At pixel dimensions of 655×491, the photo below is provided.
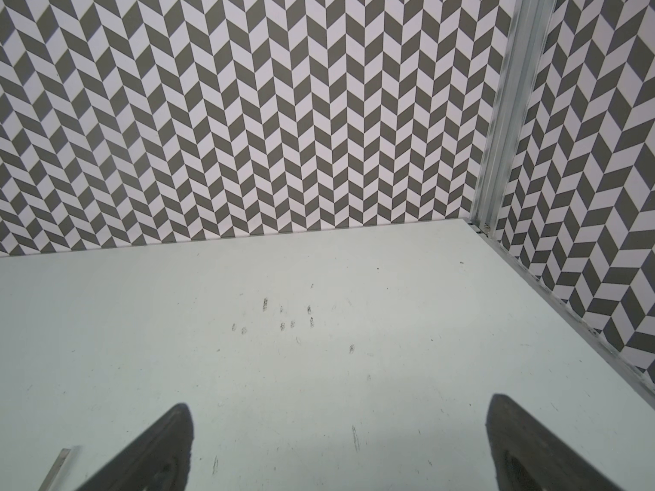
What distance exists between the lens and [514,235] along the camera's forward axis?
45.6 cm

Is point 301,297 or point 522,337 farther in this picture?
point 301,297

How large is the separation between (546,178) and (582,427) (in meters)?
0.298

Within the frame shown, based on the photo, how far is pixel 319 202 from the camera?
47.0 cm

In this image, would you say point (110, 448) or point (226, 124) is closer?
point (110, 448)

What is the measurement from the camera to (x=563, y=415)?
0.210 metres

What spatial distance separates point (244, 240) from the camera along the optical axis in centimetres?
44.4

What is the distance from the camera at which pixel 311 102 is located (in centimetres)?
40.4

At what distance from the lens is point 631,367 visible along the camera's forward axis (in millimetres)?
290

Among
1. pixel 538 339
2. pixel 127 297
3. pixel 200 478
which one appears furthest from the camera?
pixel 127 297

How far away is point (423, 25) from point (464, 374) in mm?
390

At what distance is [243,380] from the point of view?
0.247 m

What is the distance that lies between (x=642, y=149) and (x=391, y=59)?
28.0 cm

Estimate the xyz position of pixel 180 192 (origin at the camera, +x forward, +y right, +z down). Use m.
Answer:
(0.443, -0.225, -0.075)

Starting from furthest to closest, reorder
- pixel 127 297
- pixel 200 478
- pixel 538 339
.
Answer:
pixel 127 297 → pixel 538 339 → pixel 200 478

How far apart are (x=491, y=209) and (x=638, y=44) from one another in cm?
24.0

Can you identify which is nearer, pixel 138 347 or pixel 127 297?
pixel 138 347

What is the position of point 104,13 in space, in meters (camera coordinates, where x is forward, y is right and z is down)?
(0.342, -0.259, -0.251)

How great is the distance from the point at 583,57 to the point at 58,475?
595 millimetres

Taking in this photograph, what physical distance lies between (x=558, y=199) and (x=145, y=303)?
52.6cm

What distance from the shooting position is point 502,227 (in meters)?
0.484

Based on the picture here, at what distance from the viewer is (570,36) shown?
1.114 feet

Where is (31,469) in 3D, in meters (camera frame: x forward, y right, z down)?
(0.197, -0.209, 0.147)
